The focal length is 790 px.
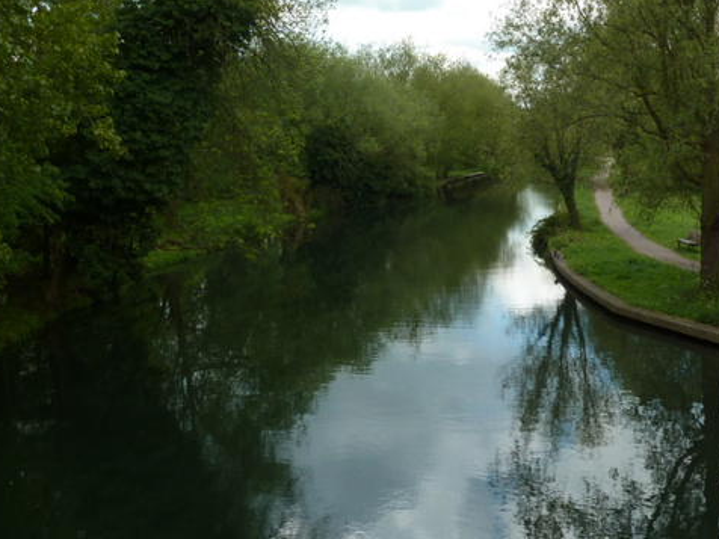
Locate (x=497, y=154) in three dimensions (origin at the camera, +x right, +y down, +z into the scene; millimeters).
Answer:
(5418, -4505, 30102)

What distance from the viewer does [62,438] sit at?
13165mm

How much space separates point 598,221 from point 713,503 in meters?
24.5

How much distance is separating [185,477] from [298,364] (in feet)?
17.4

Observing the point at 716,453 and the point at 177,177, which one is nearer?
the point at 716,453

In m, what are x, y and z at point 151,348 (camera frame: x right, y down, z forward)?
(-4.44, 1.63, 18.25)

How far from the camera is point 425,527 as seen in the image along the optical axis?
9536mm

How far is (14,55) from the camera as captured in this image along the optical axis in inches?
404

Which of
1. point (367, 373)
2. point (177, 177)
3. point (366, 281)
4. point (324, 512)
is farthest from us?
point (366, 281)

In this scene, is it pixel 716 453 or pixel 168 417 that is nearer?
pixel 716 453

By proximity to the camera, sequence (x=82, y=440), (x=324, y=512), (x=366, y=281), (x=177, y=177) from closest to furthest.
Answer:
1. (x=324, y=512)
2. (x=82, y=440)
3. (x=177, y=177)
4. (x=366, y=281)

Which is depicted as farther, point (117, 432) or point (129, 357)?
point (129, 357)

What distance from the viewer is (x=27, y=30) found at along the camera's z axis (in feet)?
31.3

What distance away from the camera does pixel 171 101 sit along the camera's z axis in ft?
59.2

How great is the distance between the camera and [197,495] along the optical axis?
431 inches

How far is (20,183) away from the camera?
14.5m

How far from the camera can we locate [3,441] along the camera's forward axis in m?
13.1

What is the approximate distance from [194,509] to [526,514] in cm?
412

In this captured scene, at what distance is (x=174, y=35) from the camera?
18389 mm

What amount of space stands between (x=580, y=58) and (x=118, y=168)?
10.4m

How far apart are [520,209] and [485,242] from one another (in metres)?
16.2

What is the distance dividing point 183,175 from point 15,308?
4.84 m

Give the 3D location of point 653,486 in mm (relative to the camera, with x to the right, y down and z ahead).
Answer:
(3878, 2850, 10315)
